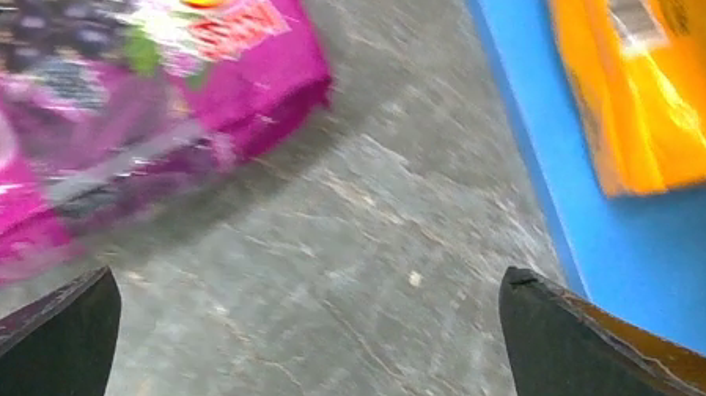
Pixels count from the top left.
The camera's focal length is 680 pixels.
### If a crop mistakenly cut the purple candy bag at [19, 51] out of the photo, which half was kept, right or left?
right

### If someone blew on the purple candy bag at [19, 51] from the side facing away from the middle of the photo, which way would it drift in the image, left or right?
right

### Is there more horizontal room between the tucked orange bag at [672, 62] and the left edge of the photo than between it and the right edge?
yes

